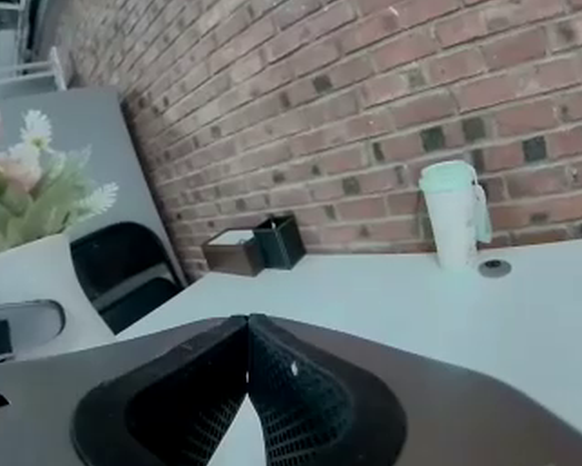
farthest of the spot at pixel (x=312, y=243) and the spot at pixel (x=452, y=194) = The spot at pixel (x=312, y=243)
the spot at pixel (x=417, y=336) distance from lens = 39.2cm
the spot at pixel (x=87, y=356) depth from viewpoint = 6.9cm
